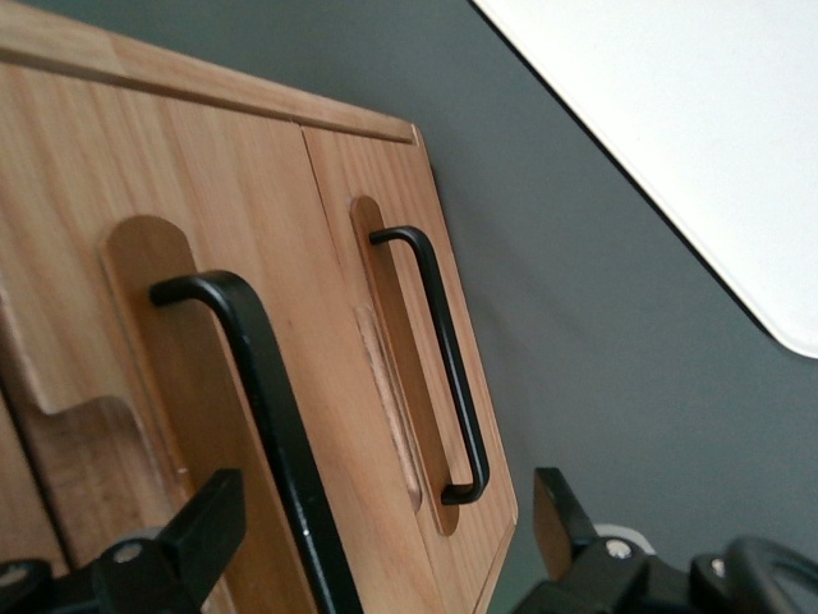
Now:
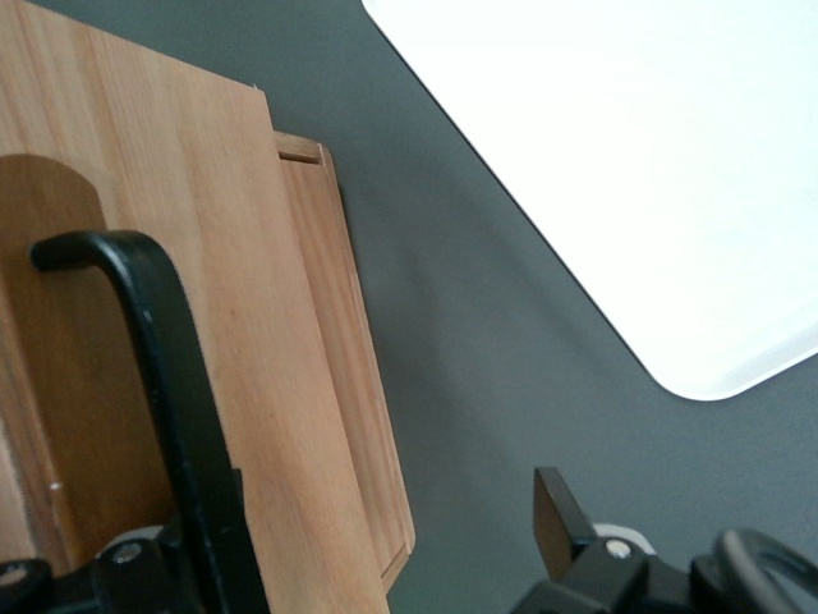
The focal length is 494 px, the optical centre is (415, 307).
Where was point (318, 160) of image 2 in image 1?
[413, 141]
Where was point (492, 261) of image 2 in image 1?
[597, 231]
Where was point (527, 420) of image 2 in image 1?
[635, 387]
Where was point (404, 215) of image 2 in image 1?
[502, 190]
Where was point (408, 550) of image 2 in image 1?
[514, 521]
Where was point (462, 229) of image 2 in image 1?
[564, 201]
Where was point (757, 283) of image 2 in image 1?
out of view
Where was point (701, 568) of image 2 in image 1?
on the gripper
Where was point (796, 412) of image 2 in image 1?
out of view
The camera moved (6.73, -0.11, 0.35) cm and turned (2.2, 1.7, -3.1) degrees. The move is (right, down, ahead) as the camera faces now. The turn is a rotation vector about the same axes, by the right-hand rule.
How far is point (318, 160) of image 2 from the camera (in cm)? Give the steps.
In image 1: (413, 141)
Lens distortion: small
Without the rotation = (413, 141) rotated by (-2.2, -1.7, 3.1) degrees = (407, 162)
Parallax in x = 407 - 318 = 89 px
Pixels from centre = 407 - 415 = -8 px
Depth = (focal length * move right - pixels from centre * move ahead) / parallax = (494 * 6.73 - (-8) * 0.35) / 89 = (3324.62 - (-2.8)) / 89 = 3327.42 / 89 = 37.4 cm
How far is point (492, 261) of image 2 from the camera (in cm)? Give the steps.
In image 1: (597, 231)
Lens distortion: small
Without the rotation = (597, 231) rotated by (-2.2, -1.7, 3.1) degrees = (583, 260)
Parallax in x = 583 - 492 = 91 px
Pixels from centre = 583 - 415 = 168 px
Depth = (focal length * move right - pixels from centre * move ahead) / parallax = (494 * 6.73 - 168 * 0.35) / 91 = (3324.62 - 58.8) / 91 = 3265.82 / 91 = 35.9 cm
